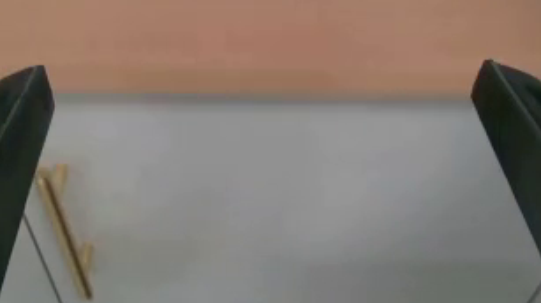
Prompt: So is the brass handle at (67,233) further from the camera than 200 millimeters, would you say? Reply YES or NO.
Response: YES

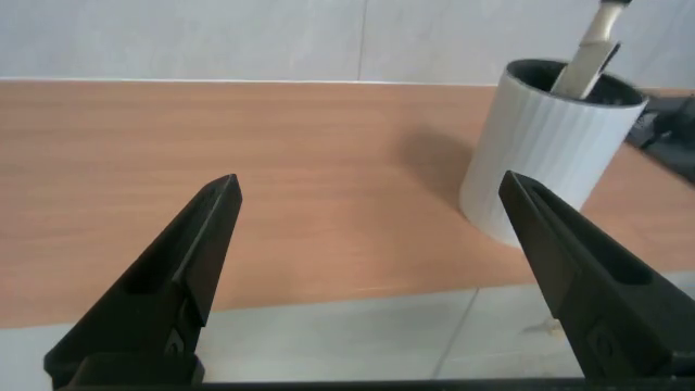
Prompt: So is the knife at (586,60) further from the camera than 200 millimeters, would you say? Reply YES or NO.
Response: YES

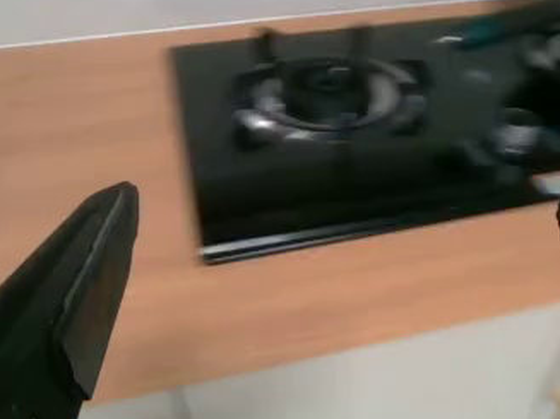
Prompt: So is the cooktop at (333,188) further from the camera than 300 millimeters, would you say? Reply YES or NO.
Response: YES

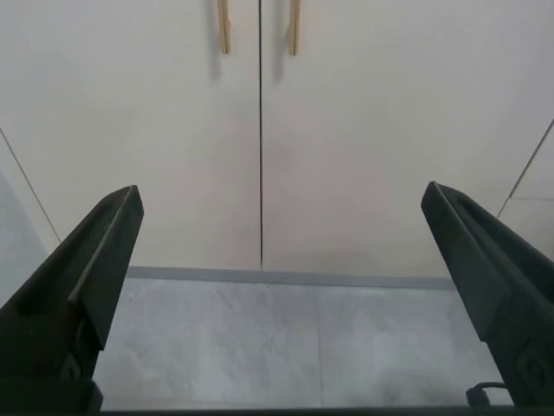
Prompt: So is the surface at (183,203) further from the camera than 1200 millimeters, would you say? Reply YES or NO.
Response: NO

